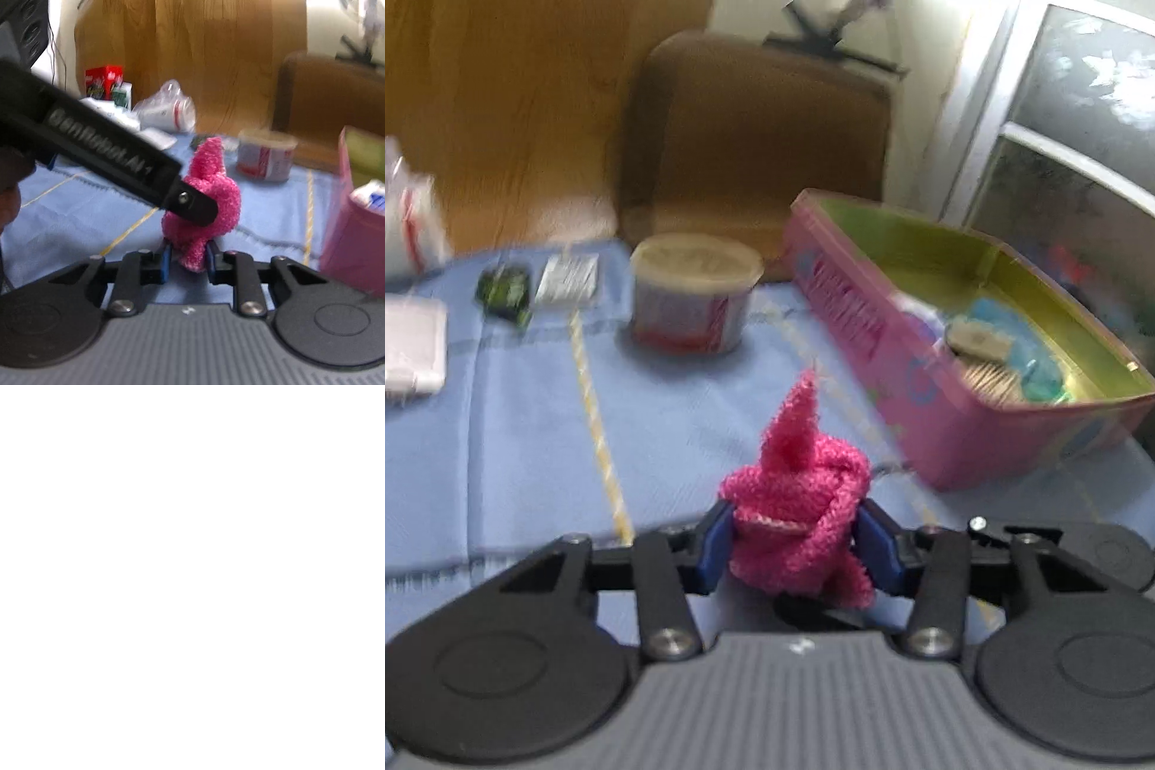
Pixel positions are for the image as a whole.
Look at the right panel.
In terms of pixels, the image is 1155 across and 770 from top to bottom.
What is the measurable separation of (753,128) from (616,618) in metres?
0.49

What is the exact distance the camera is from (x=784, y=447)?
0.453 feet

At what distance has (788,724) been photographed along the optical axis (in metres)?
0.04

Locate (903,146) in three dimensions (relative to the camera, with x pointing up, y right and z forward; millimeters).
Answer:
(381, 203, 602)

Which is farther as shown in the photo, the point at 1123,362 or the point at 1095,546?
the point at 1123,362

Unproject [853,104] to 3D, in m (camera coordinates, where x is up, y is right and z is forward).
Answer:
(0.365, 0.101, 0.480)

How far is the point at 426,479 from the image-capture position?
0.538ft

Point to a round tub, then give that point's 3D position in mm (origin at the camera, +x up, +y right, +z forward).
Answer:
(691, 302), at (49, -48, 259)

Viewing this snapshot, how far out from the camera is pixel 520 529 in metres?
0.16

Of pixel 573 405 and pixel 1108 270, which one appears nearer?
pixel 573 405

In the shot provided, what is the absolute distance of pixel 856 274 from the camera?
296mm

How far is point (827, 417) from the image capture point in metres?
0.26

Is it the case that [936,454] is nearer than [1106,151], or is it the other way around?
[936,454]

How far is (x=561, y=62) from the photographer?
1.051ft

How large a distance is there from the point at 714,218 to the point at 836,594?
0.44 m

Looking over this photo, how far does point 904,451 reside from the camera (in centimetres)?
25.2

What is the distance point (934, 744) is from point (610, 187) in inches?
20.35

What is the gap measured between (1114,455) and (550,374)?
0.46 metres

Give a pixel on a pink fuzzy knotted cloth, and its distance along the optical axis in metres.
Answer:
(797,474), 0.140 metres

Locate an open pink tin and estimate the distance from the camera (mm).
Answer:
(868,320), 285 mm
